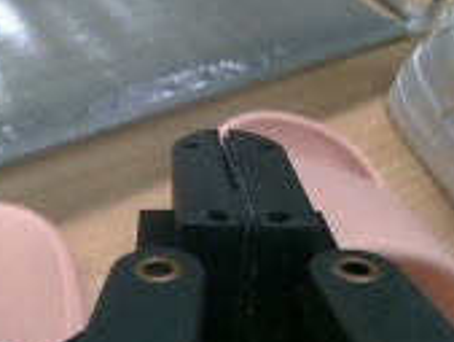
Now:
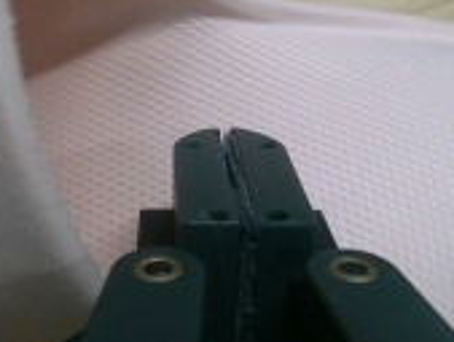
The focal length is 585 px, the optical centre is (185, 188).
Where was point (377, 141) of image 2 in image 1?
out of view
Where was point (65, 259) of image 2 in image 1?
out of view
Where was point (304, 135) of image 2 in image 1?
out of view
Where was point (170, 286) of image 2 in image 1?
on the gripper
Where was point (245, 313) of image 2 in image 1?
moved
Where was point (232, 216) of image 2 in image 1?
on the gripper
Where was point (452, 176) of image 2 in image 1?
out of view
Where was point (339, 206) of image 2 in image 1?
out of view
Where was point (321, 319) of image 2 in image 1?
on the gripper
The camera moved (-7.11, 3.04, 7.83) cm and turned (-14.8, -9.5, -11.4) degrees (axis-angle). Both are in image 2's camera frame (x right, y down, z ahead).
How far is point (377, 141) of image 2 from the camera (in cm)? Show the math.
Same point in image 1: out of view, so can't triangulate
Depth ≈ 13.9 cm
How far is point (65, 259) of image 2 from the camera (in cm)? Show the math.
Same point in image 1: out of view, so can't triangulate
Depth ≈ 10.0 cm
